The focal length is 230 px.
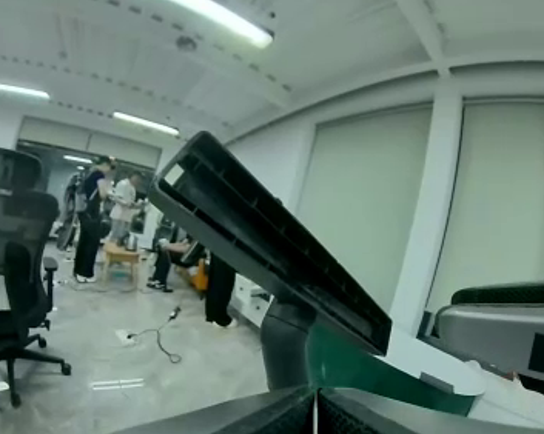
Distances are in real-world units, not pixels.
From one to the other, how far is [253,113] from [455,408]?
4.398 meters

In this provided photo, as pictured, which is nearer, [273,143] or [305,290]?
[305,290]

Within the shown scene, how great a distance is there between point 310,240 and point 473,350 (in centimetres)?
12.3

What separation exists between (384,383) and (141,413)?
126.9 cm

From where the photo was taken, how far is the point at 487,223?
4.095ft

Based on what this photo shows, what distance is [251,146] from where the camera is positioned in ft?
13.202

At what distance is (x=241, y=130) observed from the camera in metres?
4.234

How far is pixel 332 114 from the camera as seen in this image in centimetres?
274.6

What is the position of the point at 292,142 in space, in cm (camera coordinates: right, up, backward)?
(25.0, 100.9, -316.7)

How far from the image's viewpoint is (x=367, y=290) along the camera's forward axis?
6.214 ft

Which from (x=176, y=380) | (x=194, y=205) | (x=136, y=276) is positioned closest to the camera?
(x=194, y=205)

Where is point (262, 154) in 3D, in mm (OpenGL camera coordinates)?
(-151, 960, -3668)

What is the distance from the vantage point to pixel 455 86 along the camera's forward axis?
5.058 feet

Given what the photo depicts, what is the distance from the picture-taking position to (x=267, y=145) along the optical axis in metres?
3.650

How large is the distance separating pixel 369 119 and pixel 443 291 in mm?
1954

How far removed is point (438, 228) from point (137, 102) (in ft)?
15.619

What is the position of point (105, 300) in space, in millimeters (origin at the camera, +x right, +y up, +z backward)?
(-1789, -783, -2155)

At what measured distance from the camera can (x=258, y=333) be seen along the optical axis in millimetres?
2151

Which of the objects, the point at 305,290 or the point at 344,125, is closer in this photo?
the point at 305,290

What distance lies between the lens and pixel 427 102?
6.223 ft

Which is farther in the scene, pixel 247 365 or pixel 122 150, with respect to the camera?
pixel 122 150

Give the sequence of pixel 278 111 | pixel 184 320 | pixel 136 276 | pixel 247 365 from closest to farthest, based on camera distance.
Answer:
pixel 247 365 → pixel 184 320 → pixel 136 276 → pixel 278 111

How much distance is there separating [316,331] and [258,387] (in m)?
0.616
